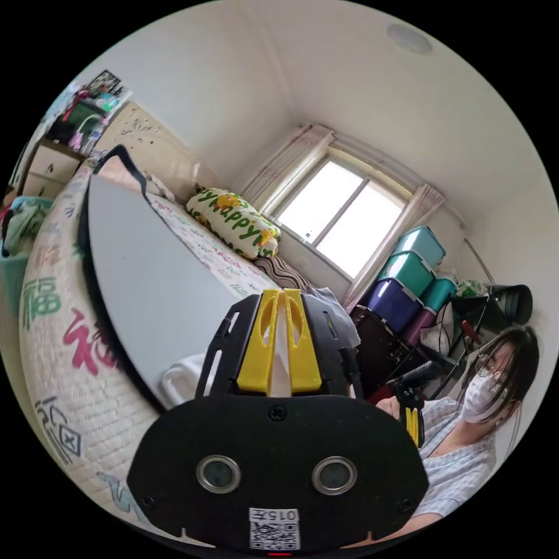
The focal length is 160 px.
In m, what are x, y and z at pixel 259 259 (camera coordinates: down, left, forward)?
(-0.295, 0.237, 1.860)

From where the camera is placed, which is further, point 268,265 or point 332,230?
point 332,230

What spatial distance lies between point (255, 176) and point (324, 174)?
117.4 centimetres

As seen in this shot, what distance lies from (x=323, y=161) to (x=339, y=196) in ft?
2.632

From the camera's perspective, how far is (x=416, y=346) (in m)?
1.107

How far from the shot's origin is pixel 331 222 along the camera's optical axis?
229.1 cm

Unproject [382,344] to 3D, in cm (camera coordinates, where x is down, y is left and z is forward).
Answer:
(53.5, -92.4, 125.2)

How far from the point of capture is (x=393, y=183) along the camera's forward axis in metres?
1.941

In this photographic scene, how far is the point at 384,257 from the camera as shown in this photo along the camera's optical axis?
1.716 metres

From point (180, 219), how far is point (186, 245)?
613 mm

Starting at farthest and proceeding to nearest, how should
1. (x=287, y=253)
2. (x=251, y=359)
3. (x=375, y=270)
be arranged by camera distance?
(x=287, y=253)
(x=375, y=270)
(x=251, y=359)

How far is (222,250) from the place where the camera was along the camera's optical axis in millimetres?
1282

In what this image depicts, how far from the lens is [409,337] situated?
1.194 meters

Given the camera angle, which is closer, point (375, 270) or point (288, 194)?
point (375, 270)

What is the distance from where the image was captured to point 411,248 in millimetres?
1283

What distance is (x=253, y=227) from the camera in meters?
1.628

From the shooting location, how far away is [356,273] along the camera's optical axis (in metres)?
2.163

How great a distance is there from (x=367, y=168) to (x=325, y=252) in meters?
1.675

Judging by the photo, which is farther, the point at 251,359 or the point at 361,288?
the point at 361,288

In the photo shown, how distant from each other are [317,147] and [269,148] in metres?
0.802

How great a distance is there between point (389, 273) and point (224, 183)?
2.704 metres

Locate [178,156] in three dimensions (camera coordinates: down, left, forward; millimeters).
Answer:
(-1569, 1247, 1381)

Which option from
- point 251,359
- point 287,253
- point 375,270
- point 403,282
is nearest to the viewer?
point 251,359
